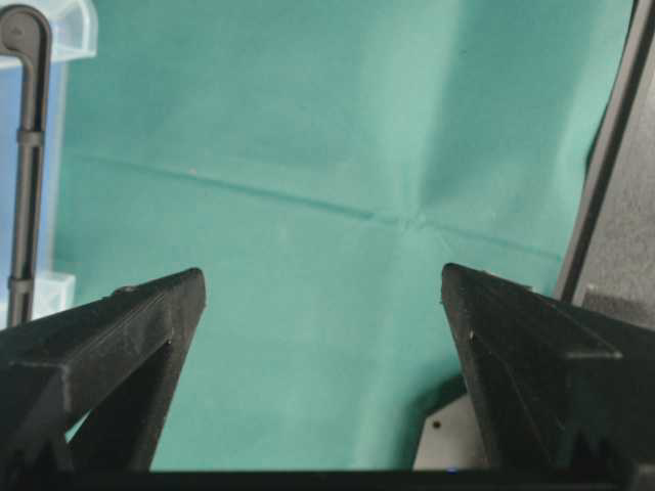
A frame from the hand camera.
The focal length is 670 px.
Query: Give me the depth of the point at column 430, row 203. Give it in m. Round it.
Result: 0.38 m
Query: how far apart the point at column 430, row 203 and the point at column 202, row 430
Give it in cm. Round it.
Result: 19 cm
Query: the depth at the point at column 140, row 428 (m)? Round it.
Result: 0.12 m
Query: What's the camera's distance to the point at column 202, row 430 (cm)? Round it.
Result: 41 cm
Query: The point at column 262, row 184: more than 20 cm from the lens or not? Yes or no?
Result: Yes
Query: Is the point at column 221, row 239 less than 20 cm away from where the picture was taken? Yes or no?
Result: No
